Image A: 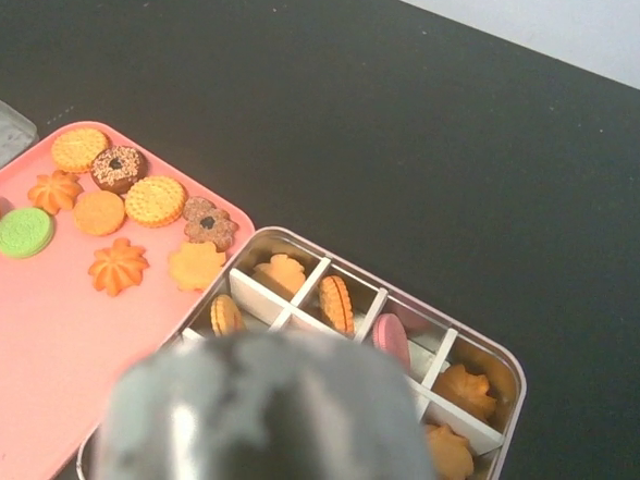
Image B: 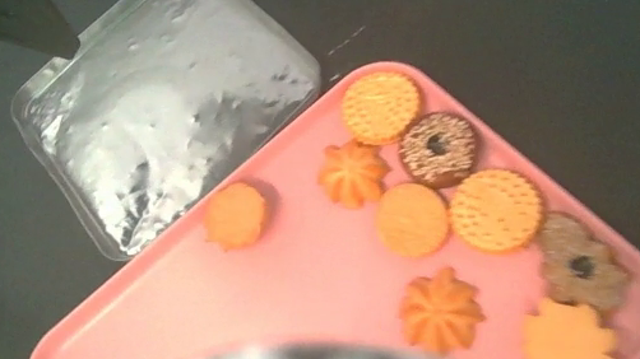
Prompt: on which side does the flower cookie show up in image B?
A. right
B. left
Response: A

